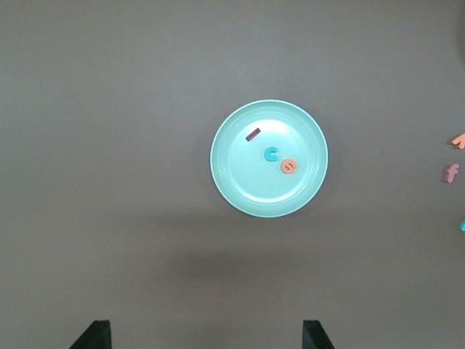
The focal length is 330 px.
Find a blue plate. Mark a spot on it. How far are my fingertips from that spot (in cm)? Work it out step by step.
Where the fingertips would meet: at (208, 327), depth ≈ 16.4 cm
Blue plate: at (265, 134), depth ≈ 55.3 cm
Forward = object depth − fingertip depth = 55.3 − 16.4 = 38.9 cm
Right of the fingertips ≈ 7.4 cm
Down from the fingertips ≈ -18.2 cm
Straight-line distance = √(forward² + right² + down²) = √(38.9² + 7.4² + (-18.2)²) = 43.6 cm
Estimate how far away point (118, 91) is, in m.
0.551
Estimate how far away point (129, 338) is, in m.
0.639
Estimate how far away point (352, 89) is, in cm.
54.2
